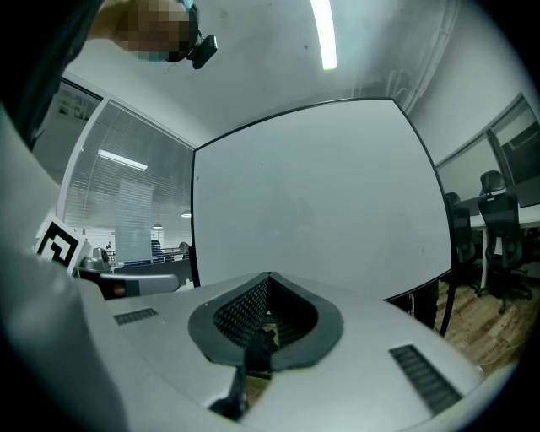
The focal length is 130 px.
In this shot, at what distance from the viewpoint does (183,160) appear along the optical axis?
1.260 meters

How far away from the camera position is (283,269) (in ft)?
1.370

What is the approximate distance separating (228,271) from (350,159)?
2.086 feet

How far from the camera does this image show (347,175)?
0.395 meters

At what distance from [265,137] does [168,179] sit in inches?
46.86

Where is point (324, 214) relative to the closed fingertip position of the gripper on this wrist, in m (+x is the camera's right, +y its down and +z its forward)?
(0.185, -0.048, 0.297)

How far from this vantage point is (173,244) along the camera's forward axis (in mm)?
1087

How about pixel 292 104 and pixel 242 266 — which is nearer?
pixel 242 266

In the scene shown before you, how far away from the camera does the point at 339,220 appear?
0.387 metres

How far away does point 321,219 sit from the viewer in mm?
404

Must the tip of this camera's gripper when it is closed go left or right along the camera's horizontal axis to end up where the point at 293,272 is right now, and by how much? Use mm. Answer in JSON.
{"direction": "right", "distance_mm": 83}

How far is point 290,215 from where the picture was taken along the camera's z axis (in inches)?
17.19

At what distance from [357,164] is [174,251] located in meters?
1.525

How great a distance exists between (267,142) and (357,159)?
0.366 meters

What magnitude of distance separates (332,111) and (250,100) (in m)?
1.499

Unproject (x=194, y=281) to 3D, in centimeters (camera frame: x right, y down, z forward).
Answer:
(-36.3, 32.5, 51.1)

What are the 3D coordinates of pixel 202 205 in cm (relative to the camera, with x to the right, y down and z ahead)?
(-32.1, -3.7, 56.0)

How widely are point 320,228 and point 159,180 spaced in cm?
144.6

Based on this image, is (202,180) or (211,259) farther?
(202,180)

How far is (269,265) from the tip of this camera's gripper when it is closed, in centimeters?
35.3

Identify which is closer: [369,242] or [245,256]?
[369,242]

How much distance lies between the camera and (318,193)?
419 millimetres

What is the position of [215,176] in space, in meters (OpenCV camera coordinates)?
(-0.259, -0.172, 0.559)

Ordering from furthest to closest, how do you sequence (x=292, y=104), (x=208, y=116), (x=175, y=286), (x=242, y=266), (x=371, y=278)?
1. (x=292, y=104)
2. (x=208, y=116)
3. (x=242, y=266)
4. (x=371, y=278)
5. (x=175, y=286)

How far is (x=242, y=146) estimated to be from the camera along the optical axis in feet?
1.767

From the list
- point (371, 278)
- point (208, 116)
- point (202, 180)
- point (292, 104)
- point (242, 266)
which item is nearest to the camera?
point (371, 278)

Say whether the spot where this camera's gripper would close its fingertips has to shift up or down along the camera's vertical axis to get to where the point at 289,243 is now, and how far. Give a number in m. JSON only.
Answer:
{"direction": "down", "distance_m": 0.050}
